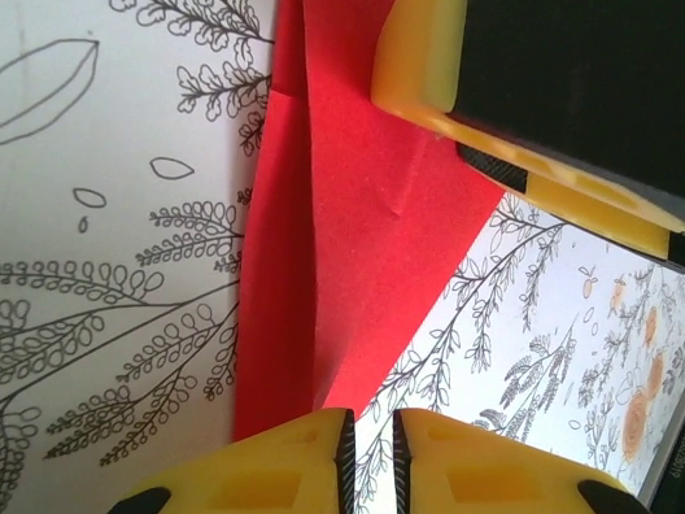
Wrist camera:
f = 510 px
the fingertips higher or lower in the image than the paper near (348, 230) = Lower.
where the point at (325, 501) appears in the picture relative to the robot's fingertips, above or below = Below.
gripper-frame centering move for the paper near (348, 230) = Left 0.005 meters; up 0.029 meters.
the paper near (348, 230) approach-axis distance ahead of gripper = 0.025 meters.
